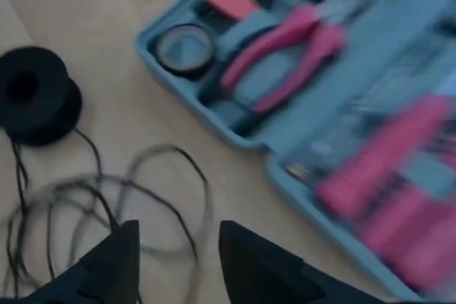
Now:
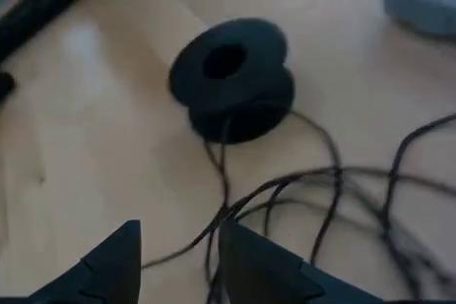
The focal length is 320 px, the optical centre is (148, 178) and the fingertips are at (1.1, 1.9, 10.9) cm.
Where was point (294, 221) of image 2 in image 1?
[68, 216]
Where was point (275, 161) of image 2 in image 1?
[61, 165]
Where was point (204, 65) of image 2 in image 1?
[6, 87]
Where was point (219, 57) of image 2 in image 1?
[18, 83]
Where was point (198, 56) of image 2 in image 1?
[1, 78]
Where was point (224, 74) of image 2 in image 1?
[23, 97]
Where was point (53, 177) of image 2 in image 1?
out of view
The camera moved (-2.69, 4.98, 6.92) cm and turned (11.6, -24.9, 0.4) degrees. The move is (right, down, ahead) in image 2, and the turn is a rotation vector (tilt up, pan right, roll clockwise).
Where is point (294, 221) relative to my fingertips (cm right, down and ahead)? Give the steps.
Match in image 1: (68, 216)
Lens distortion: small
Corrected for the turn = (68, 216) rotated by (-11.6, 24.9, -0.4) degrees = (210, 284)
Disparity in x = 210 − 294 = -84 px
Pixels from centre = 210 − 148 = 62 px
Depth = (focal length × move right − pixels from centre × move ahead) / disparity = (320 × (-2.69) − 62 × 6.92) / (-84) = (-860.8 − 429.04) / (-84) = -1289.84 / (-84) = 15.4 cm
Right of the camera = (x − centre x) × depth / focal length = (294 − 148) × 15.4 / 320 = 7.0 cm
Down from the camera = (y − centre y) × depth / focal length = (221 − 178) × 15.4 / 320 = 2.1 cm
From the fingertips = (right, down, depth) − fingertips = (7.0, 2.1, 15.4) − (1.1, 1.9, 10.9) = (5.9, 0.2, 4.5) cm
Would the fingertips close on that exact spot? no
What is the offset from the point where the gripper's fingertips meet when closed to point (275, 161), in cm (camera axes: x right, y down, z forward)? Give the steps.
Match in image 1: (61, 165)
Lens distortion: small
Corrected for the turn = (61, 165) rotated by (-11.6, 24.9, -0.4) degrees = (203, 231)
Disparity in x = 203 − 275 = -72 px
Pixels from centre = 203 − 148 = 55 px
Depth = (focal length × move right − pixels from centre × move ahead) / disparity = (320 × (-2.69) − 55 × 6.92) / (-72) = (-860.8 − 380.6) / (-72) = -1241.4 / (-72) = 17.2 cm
Right of the camera = (x − centre x) × depth / focal length = (275 − 148) × 17.2 / 320 = 6.8 cm
Down from the camera = (y − centre y) × depth / focal length = (161 − 178) × 17.2 / 320 = -0.9 cm
From the fingertips = (right, down, depth) − fingertips = (6.8, -0.9, 17.2) − (1.1, 1.9, 10.9) = (5.7, -2.8, 6.3) cm
Would the fingertips close on that exact spot? no
